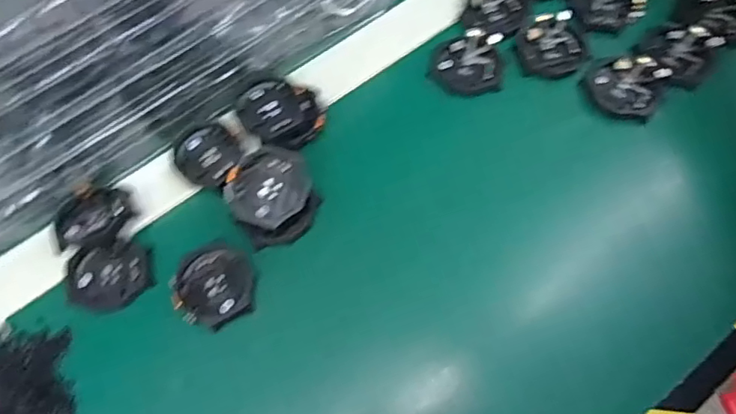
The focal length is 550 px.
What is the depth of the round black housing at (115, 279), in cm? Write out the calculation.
Opposite edges: (65, 279), (154, 279)
True size ≈ 5.7 cm
Size in the image = 154 - 65 = 89 px
Distance = focal length * true size / size in the image = 550 * 5.7 / 89 = 35.2 cm
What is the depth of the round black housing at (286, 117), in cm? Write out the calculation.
Opposite edges: (235, 111), (325, 111)
True size ≈ 6.4 cm
Size in the image = 325 - 235 = 90 px
Distance = focal length * true size / size in the image = 550 * 6.4 / 90 = 39.1 cm
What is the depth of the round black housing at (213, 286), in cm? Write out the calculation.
Opposite edges: (215, 241), (215, 331)
True size ≈ 5.7 cm
Size in the image = 331 - 241 = 90 px
Distance = focal length * true size / size in the image = 550 * 5.7 / 90 = 34.8 cm
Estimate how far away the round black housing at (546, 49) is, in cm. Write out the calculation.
Opposite edges: (513, 49), (587, 49)
True size ≈ 5.5 cm
Size in the image = 587 - 513 = 74 px
Distance = focal length * true size / size in the image = 550 * 5.5 / 74 = 40.9 cm
